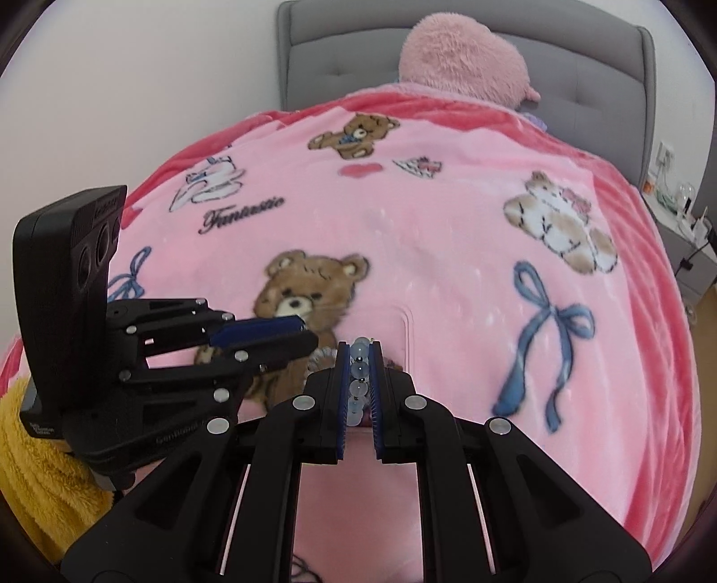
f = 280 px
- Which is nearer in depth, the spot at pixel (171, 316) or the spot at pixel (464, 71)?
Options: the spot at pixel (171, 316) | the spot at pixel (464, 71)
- the spot at pixel (171, 316)
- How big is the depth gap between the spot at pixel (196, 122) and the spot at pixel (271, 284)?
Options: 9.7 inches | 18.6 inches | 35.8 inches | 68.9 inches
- 18.6 inches
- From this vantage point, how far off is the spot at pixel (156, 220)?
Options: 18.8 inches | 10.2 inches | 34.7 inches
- 18.8 inches
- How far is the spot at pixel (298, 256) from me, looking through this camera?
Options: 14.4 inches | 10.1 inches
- 14.4 inches
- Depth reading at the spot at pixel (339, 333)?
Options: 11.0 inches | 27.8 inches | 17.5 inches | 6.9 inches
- 11.0 inches
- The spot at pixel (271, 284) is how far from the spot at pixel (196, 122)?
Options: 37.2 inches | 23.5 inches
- 37.2 inches
